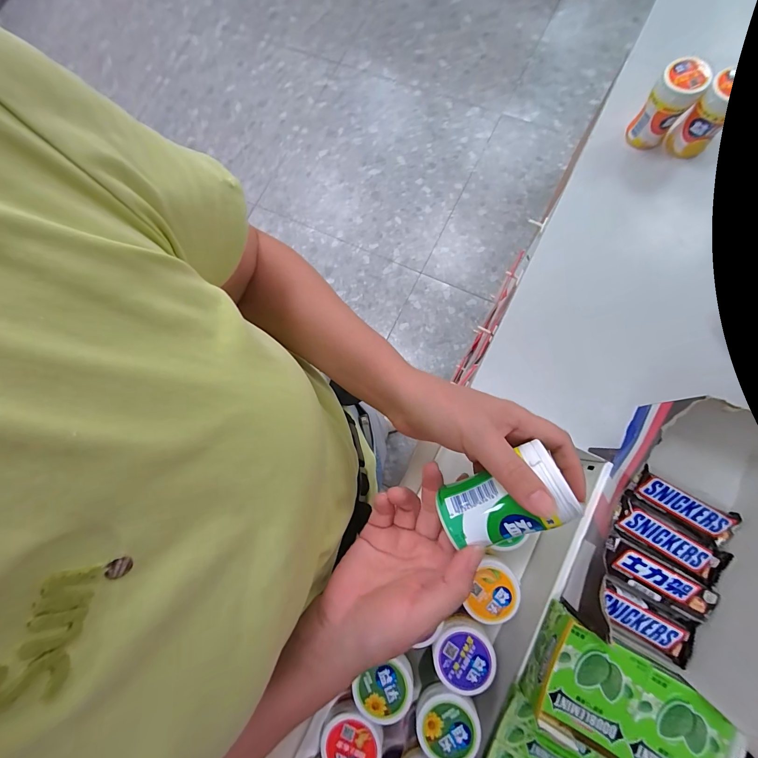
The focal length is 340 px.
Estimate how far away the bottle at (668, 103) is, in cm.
45.4
